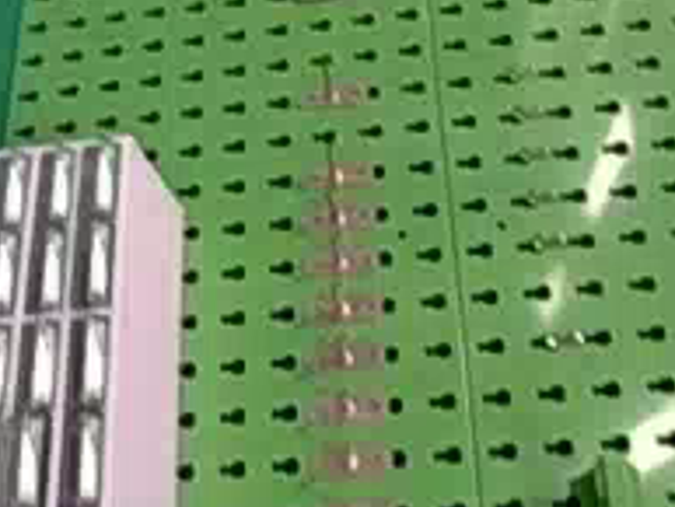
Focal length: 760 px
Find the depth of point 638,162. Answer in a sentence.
From the lens, point 638,162 is about 76.5 centimeters away.
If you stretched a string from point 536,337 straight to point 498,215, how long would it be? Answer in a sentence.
The estimated distance from point 498,215 to point 536,337 is 13.2 centimeters.
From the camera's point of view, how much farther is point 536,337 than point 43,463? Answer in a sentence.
Behind point 43,463, at a greater camera distance, sits point 536,337, by 14.8 centimeters.
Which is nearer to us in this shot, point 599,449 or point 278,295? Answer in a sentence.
Comparing point 599,449 and point 278,295, the smaller distance from the camera belongs to point 599,449.
